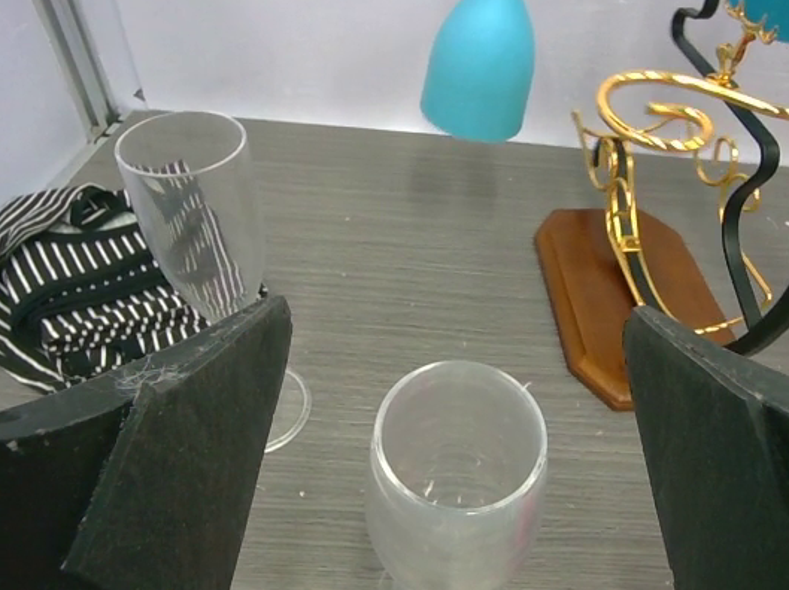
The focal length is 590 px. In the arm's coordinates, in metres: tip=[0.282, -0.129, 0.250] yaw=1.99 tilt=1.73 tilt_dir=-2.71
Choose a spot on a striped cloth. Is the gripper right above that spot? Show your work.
Striped cloth: at (81, 301)
Going straight down, the gripper lands: below the picture
Gap right in the picture ~ -0.258 m
Gap up in the picture ~ 0.192 m
Picture right, in the arm's axes = (cos(yaw), sin(yaw)) = (cos(1.99), sin(1.99)) = (-0.407, 0.913)
Picture up, in the arm's axes = (-sin(yaw), cos(yaw)) = (-0.913, -0.407)
Move = gap right * picture right + gap up * picture up = -0.258 * (-0.407, 0.913) + 0.192 * (-0.913, -0.407) = (-0.070, -0.314) m
Target = tip + move = (0.282, -0.129) + (-0.070, -0.314) = (0.212, -0.443) m
Distance to move = sqrt((-0.070)**2 + (-0.314)**2) = 0.322 m
Lined up (within 0.02 m)? 0.322 >= 0.02, so no
